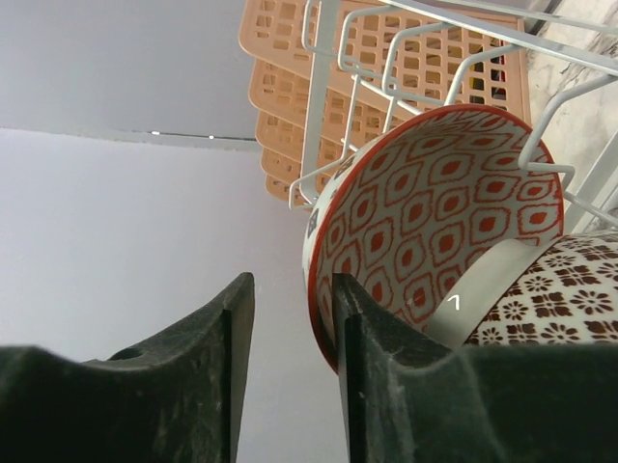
Left or right of the claw is the brown patterned bowl at 555,299? Use a full sentence.
Relative to the end effector, the brown patterned bowl at 555,299 falls on the right.
How far to the left or right of where the gripper is pointing is the reddish-pink patterned bowl at 435,212? No need to be exact. Use a full sentence.
In the left-right direction, the reddish-pink patterned bowl at 435,212 is displaced from the claw by 6cm to the right.
How far to go forward till I'm level with the reddish-pink patterned bowl at 435,212? No need to be exact. Use a full sentence.
The gripper's remaining advance to be level with the reddish-pink patterned bowl at 435,212 is 4cm.
